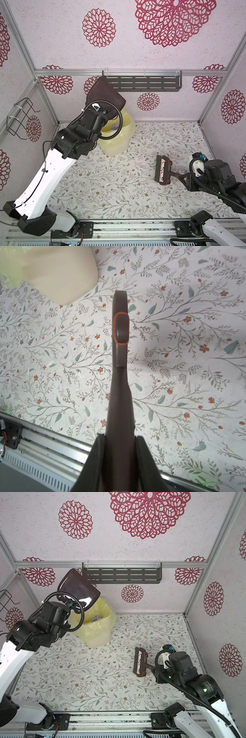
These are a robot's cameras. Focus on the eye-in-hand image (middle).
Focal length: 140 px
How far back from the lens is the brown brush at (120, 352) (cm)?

14 cm

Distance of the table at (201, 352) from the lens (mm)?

307 mm

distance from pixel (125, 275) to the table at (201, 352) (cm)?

31 cm

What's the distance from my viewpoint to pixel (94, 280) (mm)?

425 mm

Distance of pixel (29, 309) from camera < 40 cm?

no

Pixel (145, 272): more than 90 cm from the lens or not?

no

